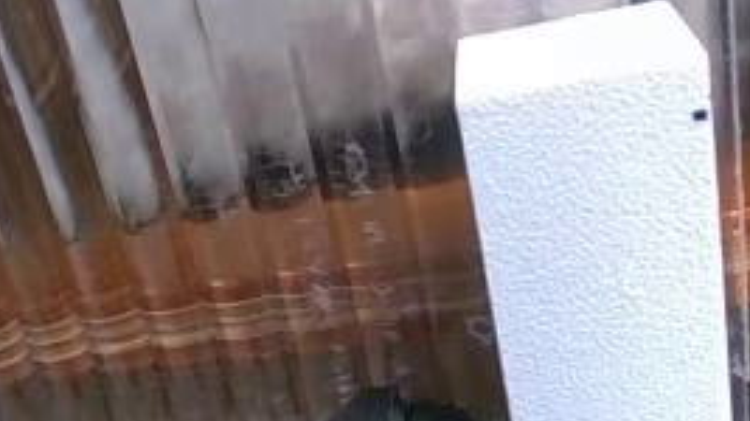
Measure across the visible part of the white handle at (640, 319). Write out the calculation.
Physical size: about 2.0 cm
Edges: (495, 331), (725, 313)
Apparent size = sqrt((725 - 495)^2 + (331 - 313)^2) = 231 px
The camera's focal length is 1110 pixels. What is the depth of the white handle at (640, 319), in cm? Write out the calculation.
Distance from the camera = focal length * physical size / apparent size = 1110 * 2.0 / 231 = 9.6 cm
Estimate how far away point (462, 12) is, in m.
0.108
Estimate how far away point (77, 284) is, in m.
0.136
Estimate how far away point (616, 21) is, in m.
0.099
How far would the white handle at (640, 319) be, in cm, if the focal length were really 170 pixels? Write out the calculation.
Distance from the camera = focal length * physical size / apparent size = 170 * 2.0 / 231 = 1.5 cm
